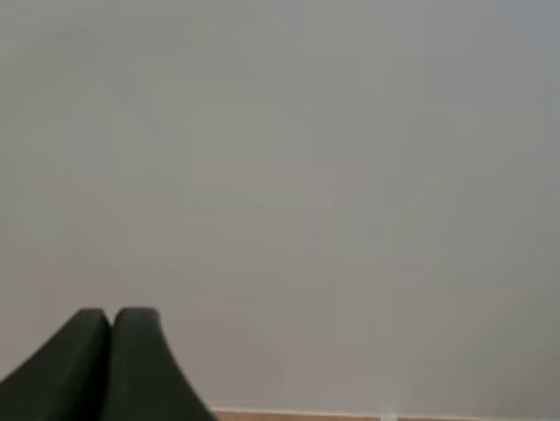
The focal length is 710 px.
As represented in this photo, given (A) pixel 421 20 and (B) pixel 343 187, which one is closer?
(A) pixel 421 20

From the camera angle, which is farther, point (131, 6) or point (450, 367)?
point (450, 367)

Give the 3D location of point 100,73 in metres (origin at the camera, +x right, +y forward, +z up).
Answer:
(-0.077, 0.291, 0.059)

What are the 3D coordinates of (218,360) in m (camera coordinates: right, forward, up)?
(-0.039, 0.444, -0.092)

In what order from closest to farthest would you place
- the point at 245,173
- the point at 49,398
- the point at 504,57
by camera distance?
the point at 49,398, the point at 504,57, the point at 245,173

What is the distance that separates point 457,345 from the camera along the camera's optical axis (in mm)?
447

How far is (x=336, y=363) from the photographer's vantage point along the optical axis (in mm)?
454

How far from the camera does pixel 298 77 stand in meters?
0.30

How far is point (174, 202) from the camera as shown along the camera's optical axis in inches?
13.68

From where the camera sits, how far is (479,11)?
0.28 meters

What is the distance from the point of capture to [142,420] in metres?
0.08

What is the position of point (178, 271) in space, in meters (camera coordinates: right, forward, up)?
(-0.056, 0.384, -0.033)

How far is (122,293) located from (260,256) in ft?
0.27

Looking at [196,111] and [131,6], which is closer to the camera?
[131,6]

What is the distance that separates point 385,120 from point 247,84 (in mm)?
65

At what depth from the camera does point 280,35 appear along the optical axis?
0.29 metres

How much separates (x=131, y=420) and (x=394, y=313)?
1.167 ft

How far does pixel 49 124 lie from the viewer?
308 millimetres

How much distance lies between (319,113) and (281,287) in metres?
0.12

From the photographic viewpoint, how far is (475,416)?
507 mm

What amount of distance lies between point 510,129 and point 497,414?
25.2 centimetres

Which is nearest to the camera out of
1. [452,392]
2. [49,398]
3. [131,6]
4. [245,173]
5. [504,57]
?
[49,398]

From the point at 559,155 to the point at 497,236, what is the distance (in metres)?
0.06
